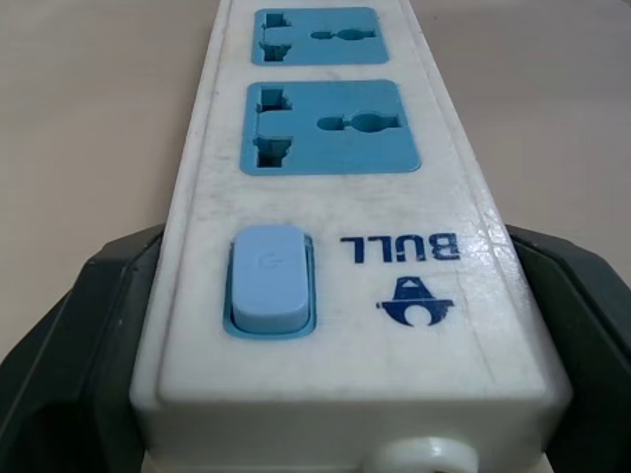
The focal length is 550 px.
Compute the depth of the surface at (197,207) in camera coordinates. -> 9.2 centimeters.
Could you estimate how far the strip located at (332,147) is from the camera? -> 10.5 centimeters.
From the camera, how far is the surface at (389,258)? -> 8.5 centimeters.
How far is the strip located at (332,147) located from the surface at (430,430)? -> 5.4 centimeters.
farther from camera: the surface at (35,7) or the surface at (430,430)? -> The surface at (35,7).
